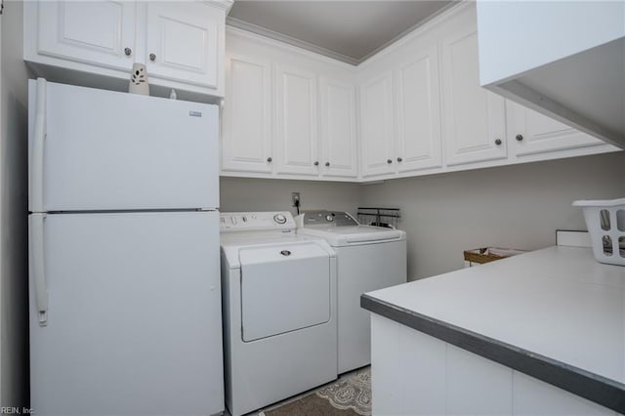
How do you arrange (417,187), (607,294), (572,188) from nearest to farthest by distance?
(607,294)
(572,188)
(417,187)

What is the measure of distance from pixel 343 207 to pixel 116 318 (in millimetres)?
2043

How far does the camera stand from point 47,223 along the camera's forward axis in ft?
3.77

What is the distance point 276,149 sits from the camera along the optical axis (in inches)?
81.0

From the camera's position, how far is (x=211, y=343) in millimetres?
1467

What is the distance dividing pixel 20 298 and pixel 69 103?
2.97 ft

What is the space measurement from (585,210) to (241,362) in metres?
1.75

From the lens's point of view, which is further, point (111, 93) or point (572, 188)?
point (572, 188)

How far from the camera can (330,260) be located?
5.93ft

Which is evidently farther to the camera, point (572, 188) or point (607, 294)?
point (572, 188)

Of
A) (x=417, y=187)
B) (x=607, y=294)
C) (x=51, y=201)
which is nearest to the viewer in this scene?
(x=607, y=294)

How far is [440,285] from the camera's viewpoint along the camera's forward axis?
32.4 inches

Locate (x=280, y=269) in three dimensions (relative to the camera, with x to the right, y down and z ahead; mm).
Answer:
(-187, 359, 1628)

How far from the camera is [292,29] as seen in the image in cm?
222

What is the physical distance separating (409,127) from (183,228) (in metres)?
1.64

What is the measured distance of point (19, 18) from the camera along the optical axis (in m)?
1.20

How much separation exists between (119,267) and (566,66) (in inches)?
63.4

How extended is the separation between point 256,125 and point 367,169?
0.98 m

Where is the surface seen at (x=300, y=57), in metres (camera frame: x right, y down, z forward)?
(-0.10, -1.18, 2.16)

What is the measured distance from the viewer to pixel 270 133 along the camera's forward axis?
6.68 feet

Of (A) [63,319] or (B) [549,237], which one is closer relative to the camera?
(A) [63,319]

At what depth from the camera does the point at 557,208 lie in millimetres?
1636

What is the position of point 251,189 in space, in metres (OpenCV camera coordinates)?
(-0.51, -0.15, 2.32)
